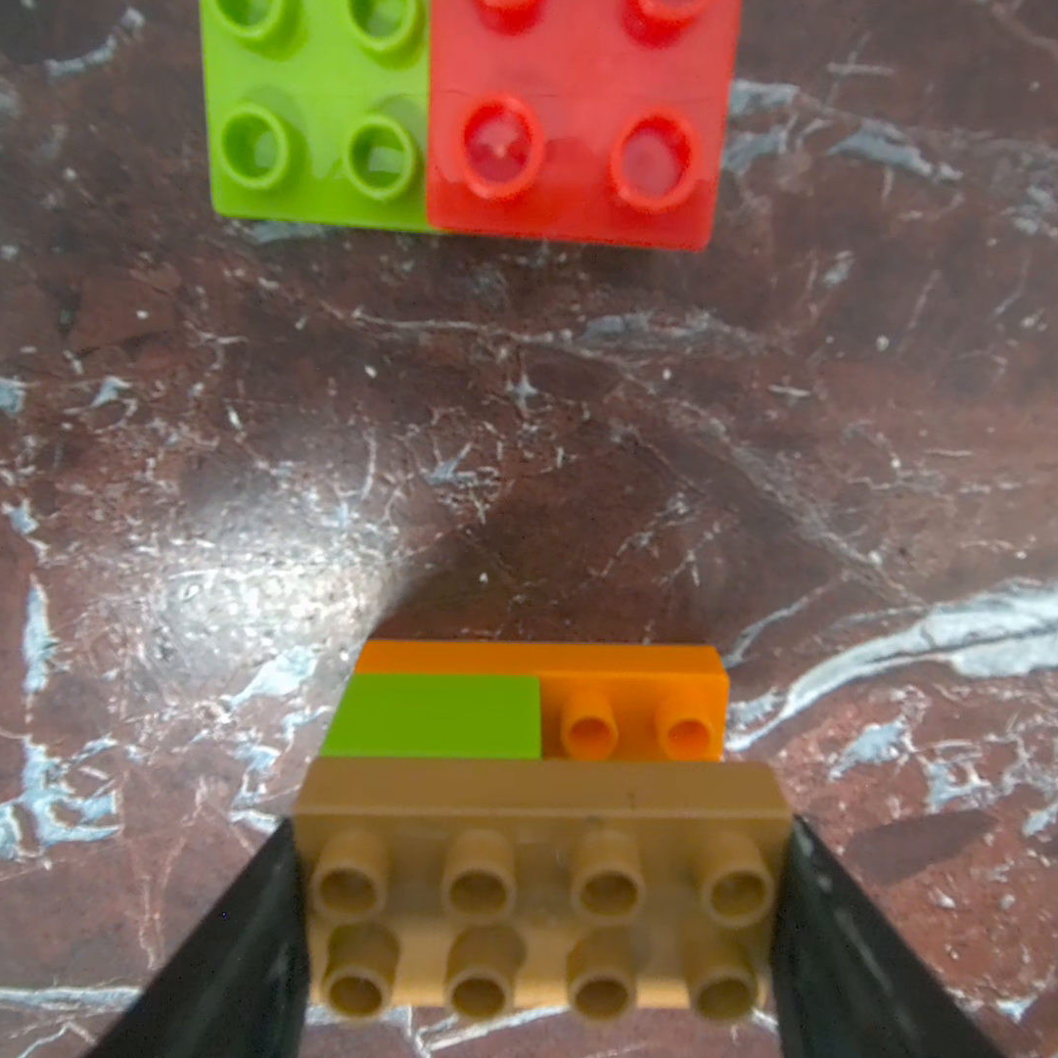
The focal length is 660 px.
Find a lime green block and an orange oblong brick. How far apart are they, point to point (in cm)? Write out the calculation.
Lime green block: pixel (437, 716), depth ~ 10.2 cm
Orange oblong brick: pixel (628, 683), depth ~ 11.1 cm
Offset in the image plane ~ 3.1 cm
Depth offset = 11.1 - 10.2 = 0.9 cm
Total distance = sqrt(offset in the image plane**2 + depth offset**2) = sqrt(3.1**2 + 0.9**2) = 3.2 cm
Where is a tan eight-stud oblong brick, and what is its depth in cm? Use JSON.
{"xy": [537, 902], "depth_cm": 8.5}
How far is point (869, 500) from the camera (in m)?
0.113
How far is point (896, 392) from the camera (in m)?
0.108
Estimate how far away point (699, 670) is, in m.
0.113
